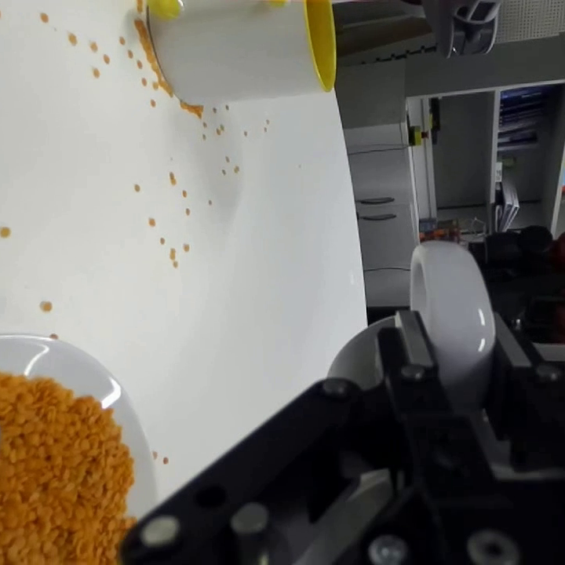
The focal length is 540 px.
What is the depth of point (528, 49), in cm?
232.0
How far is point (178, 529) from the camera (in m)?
0.080
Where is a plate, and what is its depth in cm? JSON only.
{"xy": [31, 355], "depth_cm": 19.8}
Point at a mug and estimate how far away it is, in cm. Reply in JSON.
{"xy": [244, 49], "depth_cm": 31.0}
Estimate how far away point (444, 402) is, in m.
0.110
